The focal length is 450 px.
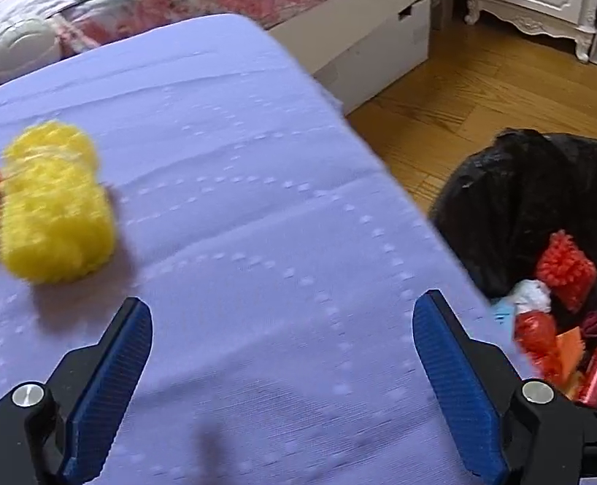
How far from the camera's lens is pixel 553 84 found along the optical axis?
130.4 cm

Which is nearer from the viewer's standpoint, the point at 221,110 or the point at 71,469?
the point at 71,469

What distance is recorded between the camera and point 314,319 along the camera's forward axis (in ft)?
0.512

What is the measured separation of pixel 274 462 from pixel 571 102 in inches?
60.38

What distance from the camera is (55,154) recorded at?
0.165 m

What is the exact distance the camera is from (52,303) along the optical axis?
16.8 centimetres

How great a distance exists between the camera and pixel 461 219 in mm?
300

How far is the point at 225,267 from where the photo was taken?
174 mm

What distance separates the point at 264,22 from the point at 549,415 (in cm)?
83.4

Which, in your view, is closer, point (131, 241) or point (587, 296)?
point (131, 241)

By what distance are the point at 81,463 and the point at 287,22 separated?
0.892 metres

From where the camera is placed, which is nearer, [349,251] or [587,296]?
[349,251]

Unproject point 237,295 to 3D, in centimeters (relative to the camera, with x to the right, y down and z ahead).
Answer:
(-2.2, 2.0, 16.5)

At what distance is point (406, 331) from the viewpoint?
0.149m

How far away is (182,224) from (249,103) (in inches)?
3.58

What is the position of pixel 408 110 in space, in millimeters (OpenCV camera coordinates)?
(328, -385, 1258)

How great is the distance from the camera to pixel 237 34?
30.8cm
